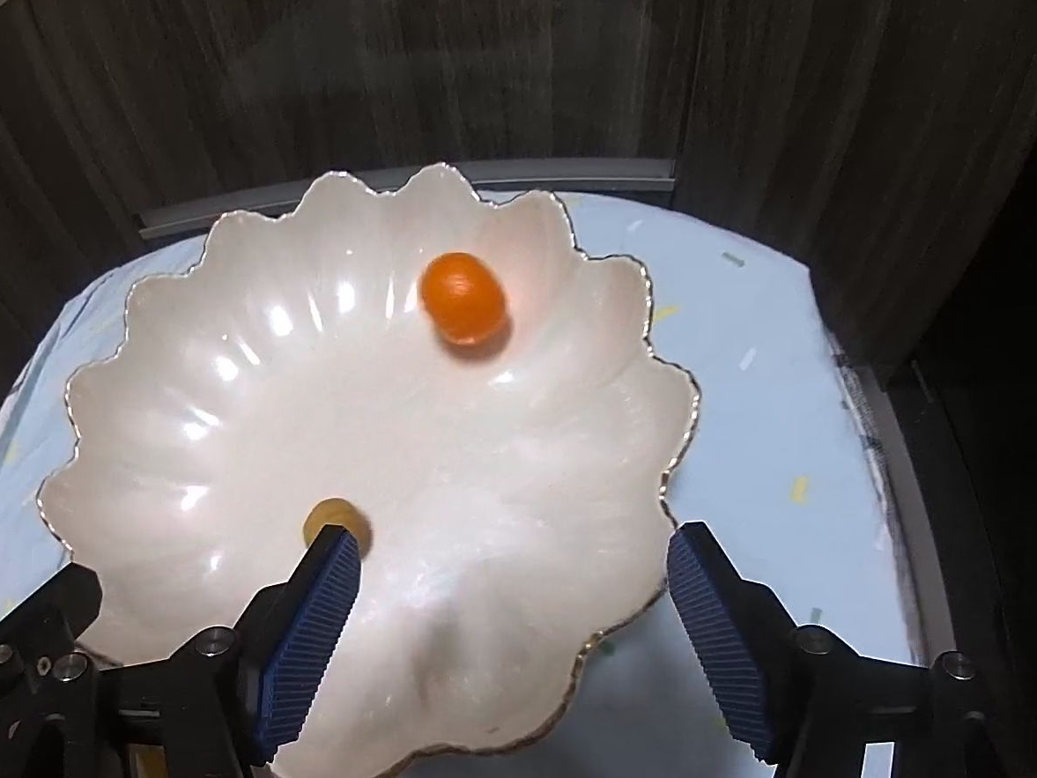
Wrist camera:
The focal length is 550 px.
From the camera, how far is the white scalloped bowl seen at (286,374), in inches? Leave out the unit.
10.7
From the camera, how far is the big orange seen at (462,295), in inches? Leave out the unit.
9.4
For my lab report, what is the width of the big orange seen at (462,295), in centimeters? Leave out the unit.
3.4
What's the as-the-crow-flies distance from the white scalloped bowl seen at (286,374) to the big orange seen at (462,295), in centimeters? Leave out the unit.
10.9
